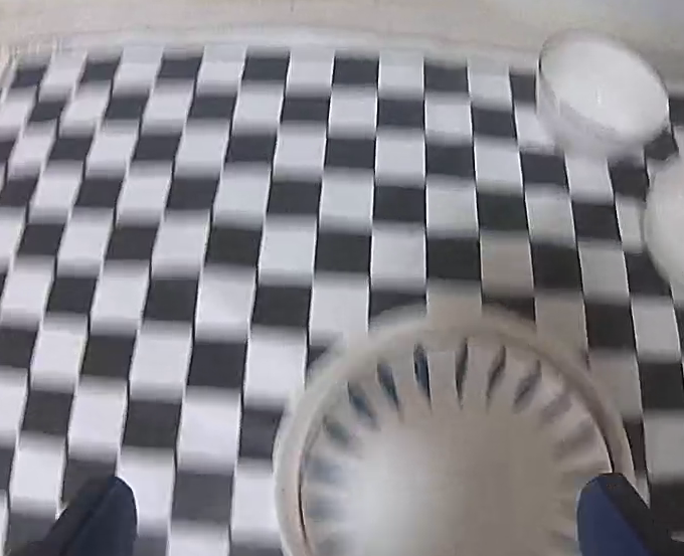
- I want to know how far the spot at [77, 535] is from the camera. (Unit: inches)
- about 3.4in
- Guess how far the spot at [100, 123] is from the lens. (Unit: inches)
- about 19.0in
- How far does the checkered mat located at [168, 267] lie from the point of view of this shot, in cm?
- about 42.3cm
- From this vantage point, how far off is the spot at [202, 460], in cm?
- about 36.6cm
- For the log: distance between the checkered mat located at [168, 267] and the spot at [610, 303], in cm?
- about 31.9cm
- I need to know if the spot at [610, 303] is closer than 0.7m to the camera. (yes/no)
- yes
